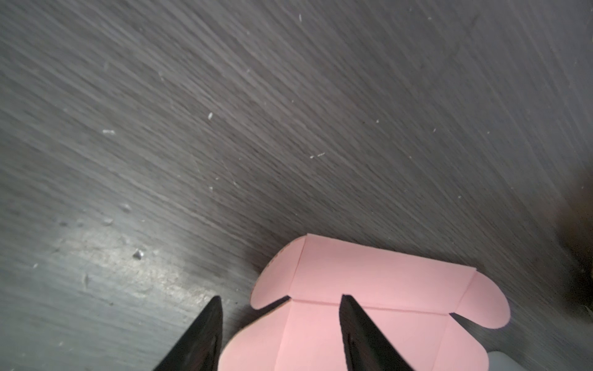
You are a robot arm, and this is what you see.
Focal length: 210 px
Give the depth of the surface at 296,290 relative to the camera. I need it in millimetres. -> 123 millimetres.
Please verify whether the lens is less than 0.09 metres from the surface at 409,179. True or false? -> False.
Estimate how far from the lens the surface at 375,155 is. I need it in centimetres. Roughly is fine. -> 13 centimetres.
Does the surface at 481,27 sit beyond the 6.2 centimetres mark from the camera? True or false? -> True.
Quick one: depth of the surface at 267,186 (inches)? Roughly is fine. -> 4 inches.
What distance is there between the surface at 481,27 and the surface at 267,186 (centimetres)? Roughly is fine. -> 16 centimetres.
